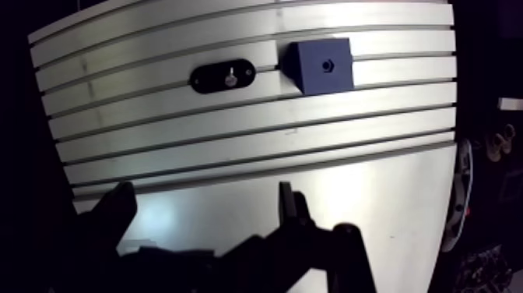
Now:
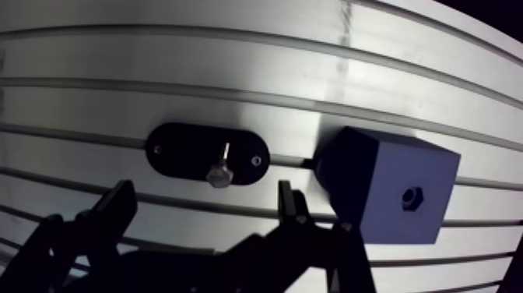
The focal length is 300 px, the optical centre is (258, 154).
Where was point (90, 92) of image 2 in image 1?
[150, 65]
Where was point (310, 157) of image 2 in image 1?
[277, 63]
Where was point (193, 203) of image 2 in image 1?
[222, 106]
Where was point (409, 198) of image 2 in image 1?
[327, 66]
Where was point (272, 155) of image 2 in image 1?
[256, 67]
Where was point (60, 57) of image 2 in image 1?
[126, 52]
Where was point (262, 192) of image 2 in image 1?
[258, 88]
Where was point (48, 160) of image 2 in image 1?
[132, 111]
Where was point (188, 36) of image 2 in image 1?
[196, 21]
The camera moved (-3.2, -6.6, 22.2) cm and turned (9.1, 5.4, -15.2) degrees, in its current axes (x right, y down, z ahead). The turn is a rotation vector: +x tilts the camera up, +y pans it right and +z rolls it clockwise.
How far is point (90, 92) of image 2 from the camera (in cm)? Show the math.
In image 1: (150, 65)
Lens distortion: too large to triangulate
Depth: about 23.4 cm
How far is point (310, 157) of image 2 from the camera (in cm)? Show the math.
In image 1: (277, 63)
Lens distortion: small
With the camera's turn undone = (277, 63) rotated by (-9.1, -5.4, 15.2) degrees = (265, 117)
Disparity in x = 265 - 310 = -45 px
Pixels from centre = 265 - 258 = 7 px
Depth = (focal length * move right - pixels from centre * move ahead) / disparity = (300 * (-3.2) - 7 * 22.2) / (-45) = (-960 - 155.4) / (-45) = -1115.4 / (-45) = 24.8 cm
